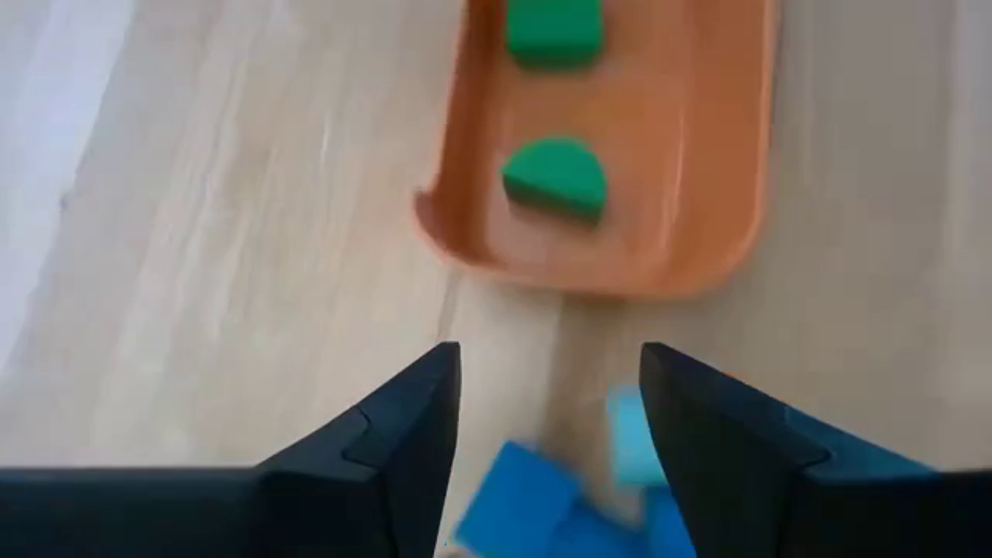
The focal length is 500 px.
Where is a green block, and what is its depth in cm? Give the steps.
Pixel: (552, 25)
Edges: (507, 34), (603, 34)
Apparent span = 603 - 507 = 96 px
Real span ≈ 3.9 cm
Distance = focal length * real span / apparent span = 500 * 3.9 / 96 = 20.3 cm
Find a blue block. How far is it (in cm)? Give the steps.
Pixel: (636, 465)
Edges: (613, 390), (641, 485)
Apparent span = sqrt((641 - 613)^2 + (485 - 390)^2) = 99 px
Real span ≈ 3.4 cm
Distance = focal length * real span / apparent span = 500 * 3.4 / 99 = 17.2 cm
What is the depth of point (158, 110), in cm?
23.5
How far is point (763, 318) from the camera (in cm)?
19.8
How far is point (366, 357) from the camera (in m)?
0.21
